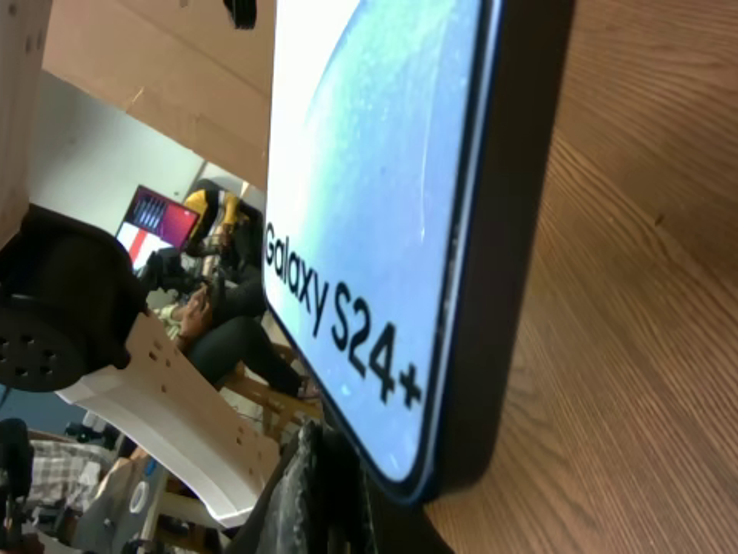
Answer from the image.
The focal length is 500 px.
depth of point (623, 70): 53 centimeters
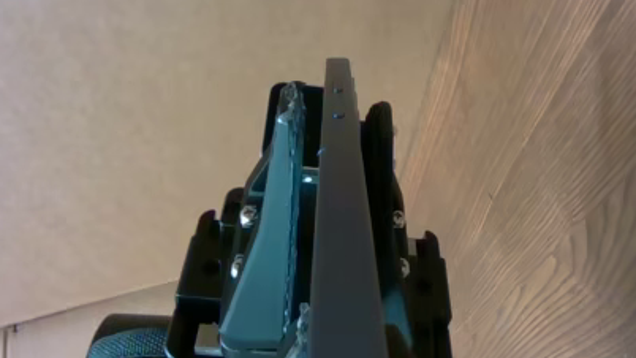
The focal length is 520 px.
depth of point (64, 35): 44 centimeters
